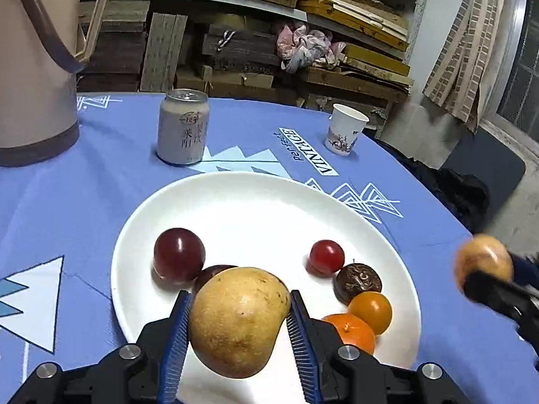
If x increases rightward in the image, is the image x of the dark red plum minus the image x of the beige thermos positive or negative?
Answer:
positive
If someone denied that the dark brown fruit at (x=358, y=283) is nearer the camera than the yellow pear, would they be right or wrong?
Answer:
right
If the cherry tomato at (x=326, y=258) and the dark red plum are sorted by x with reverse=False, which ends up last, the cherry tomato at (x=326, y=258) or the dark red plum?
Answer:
the cherry tomato
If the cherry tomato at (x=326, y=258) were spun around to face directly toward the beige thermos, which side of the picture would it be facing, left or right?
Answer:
left
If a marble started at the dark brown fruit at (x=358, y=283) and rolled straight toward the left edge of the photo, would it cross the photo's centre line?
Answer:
yes
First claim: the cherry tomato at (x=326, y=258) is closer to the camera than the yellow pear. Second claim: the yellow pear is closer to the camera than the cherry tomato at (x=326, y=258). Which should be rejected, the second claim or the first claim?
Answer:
the first claim
